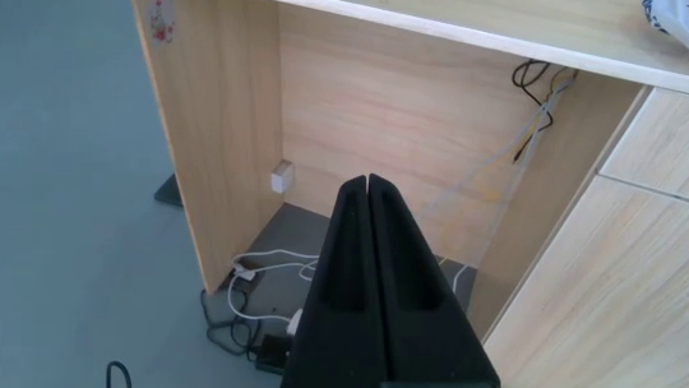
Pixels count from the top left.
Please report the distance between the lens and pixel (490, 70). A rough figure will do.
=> ~1.0 metres
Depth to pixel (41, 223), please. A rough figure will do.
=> ~1.5 metres
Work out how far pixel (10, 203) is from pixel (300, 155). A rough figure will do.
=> ~1.1 metres
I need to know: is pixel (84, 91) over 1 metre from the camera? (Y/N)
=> Y
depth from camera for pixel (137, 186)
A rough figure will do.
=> ~1.6 metres
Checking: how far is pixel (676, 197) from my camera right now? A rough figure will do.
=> ~0.6 metres
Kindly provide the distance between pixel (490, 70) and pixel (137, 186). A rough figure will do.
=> ~1.3 metres
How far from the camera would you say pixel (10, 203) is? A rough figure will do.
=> ~1.6 metres
